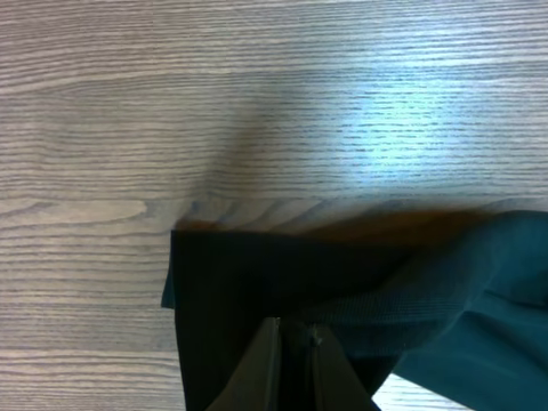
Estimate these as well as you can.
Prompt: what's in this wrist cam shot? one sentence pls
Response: Dark black and teal cloth lies on a wood-grain surface, with the dark gripper jaws visible at the bottom edge.

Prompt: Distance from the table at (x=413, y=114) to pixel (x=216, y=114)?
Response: About 138 millimeters

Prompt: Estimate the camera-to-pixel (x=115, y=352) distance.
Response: About 307 millimeters

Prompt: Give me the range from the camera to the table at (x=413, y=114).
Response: About 250 millimeters

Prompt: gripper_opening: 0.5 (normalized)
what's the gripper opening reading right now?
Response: The gripper opening reads 0.5 (normalized).

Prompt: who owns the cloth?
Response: Can't tell from the photo.

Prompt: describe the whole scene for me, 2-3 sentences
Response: The camera looks at a wood-grain surface with a bright bluish-white reflection toward the upper right. Dark cloth, part black and part teal, covers much of the lower area and is bunched up on the right. The dark tips of the gripper come in from the bottom edge.

